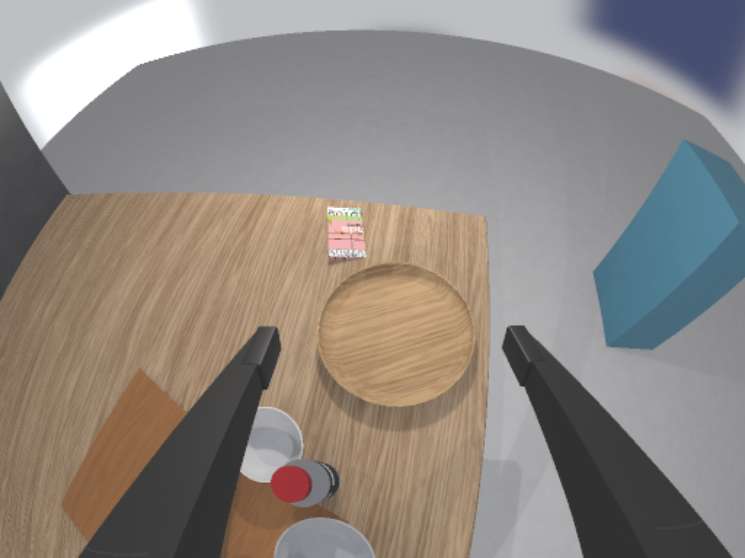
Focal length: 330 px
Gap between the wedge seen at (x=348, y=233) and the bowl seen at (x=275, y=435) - 0.24m
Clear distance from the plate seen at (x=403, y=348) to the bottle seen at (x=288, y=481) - 0.09m
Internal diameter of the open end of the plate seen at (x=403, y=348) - 0.20m
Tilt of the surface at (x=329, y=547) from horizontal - 0°
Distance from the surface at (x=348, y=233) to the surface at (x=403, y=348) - 0.21m
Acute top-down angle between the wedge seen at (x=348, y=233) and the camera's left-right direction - 84°
